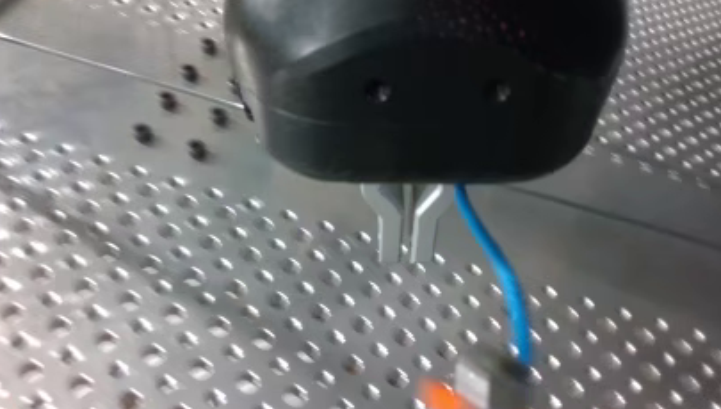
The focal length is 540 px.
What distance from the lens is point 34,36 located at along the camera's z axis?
33.9 cm

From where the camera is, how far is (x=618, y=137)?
0.379m

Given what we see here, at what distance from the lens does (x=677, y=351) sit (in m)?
0.268

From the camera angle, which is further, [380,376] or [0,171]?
[0,171]

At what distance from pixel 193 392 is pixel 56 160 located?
0.147 metres

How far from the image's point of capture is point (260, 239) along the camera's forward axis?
10.59 inches

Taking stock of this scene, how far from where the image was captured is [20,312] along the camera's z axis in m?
0.222

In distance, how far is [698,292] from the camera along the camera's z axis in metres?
0.296

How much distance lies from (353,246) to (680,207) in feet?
0.715

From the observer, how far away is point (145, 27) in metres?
0.364

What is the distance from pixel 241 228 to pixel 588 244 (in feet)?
0.635

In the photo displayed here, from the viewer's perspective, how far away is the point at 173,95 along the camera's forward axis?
319mm

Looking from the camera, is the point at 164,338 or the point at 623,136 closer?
the point at 164,338

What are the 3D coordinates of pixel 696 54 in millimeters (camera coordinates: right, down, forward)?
(297, -133, 479)

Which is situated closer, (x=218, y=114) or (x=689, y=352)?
(x=689, y=352)

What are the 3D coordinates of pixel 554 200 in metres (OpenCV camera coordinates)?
(0.118, -0.003, 0.328)

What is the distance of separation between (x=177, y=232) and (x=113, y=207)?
0.111ft
